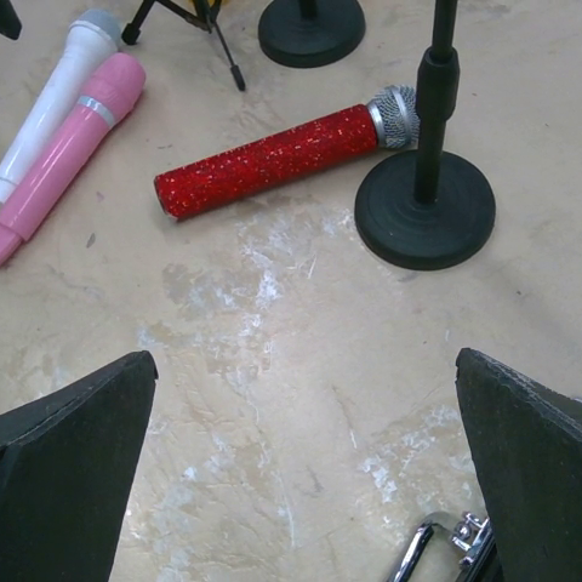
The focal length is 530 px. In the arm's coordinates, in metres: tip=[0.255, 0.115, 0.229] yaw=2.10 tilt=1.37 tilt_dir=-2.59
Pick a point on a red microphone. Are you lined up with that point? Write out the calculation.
Red microphone: pixel (252, 169)
Spot straight below the gripper: (344, 518)
Error right in the picture ≈ -0.062 m
Error up in the picture ≈ 0.256 m
Picture right, in the arm's axes = (cos(yaw), sin(yaw)) = (cos(2.10), sin(2.10)) = (-0.505, 0.863)
Picture up, in the arm's axes = (-sin(yaw), cos(yaw)) = (-0.863, -0.505)
Move = error right * picture right + error up * picture up = -0.062 * (-0.505, 0.863) + 0.256 * (-0.863, -0.505) = (-0.190, -0.183) m
New position = tip + move = (0.255, 0.115) + (-0.190, -0.183) = (0.065, -0.068) m
Distance to move = sqrt((-0.190)^2 + (-0.183)^2) = 0.264 m
Lined up (within 0.02 m)? 0.264 >= 0.02, so no
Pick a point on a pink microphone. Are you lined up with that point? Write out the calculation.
Pink microphone: pixel (109, 93)
Spot straight below the gripper: (344, 518)
Error right in the picture ≈ -0.200 m
Error up in the picture ≈ 0.358 m
Picture right, in the arm's axes = (cos(yaw), sin(yaw)) = (cos(2.10), sin(2.10)) = (-0.505, 0.863)
Picture up, in the arm's axes = (-sin(yaw), cos(yaw)) = (-0.863, -0.505)
Move = error right * picture right + error up * picture up = -0.200 * (-0.505, 0.863) + 0.358 * (-0.863, -0.505) = (-0.208, -0.353) m
New position = tip + move = (0.255, 0.115) + (-0.208, -0.353) = (0.047, -0.238) m
Distance to move = sqrt((-0.208)^2 + (-0.353)^2) = 0.410 m
Lined up (within 0.02 m)? 0.410 >= 0.02, so no
